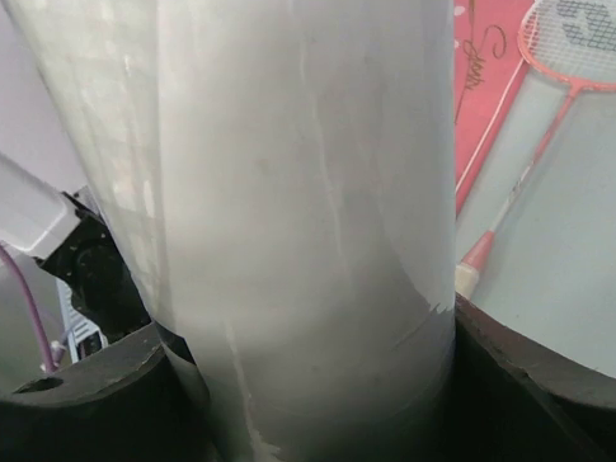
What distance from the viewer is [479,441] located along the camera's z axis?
98 mm

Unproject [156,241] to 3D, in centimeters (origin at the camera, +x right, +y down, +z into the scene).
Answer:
(-2.1, 0.2, 6.9)

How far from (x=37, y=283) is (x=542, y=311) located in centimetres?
61.4

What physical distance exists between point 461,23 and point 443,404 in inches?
26.23

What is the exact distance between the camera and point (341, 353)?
0.248ft

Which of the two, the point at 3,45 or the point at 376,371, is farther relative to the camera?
the point at 3,45

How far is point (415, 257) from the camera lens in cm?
7.5

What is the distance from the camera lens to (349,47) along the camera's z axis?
0.06 m

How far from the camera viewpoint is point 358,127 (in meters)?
0.06

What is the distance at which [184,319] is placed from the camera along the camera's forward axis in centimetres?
7.7

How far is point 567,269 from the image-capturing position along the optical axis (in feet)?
1.35

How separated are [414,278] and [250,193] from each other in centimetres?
3.0

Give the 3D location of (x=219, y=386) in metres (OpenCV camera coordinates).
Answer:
(-0.015, 0.026, 0.082)

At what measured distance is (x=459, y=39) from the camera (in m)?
0.64

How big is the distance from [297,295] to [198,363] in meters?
0.02

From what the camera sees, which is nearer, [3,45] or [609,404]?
[609,404]

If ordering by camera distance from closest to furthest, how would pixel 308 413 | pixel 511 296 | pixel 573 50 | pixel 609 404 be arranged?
pixel 609 404
pixel 308 413
pixel 511 296
pixel 573 50

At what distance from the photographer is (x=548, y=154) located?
494 mm

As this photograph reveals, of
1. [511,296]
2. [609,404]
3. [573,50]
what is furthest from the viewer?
[573,50]

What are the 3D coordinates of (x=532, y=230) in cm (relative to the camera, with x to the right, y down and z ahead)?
(20.8, -0.1, 44.7)

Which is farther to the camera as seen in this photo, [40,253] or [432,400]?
[40,253]

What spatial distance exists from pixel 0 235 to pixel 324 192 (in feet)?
1.44

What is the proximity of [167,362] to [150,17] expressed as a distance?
0.06 m
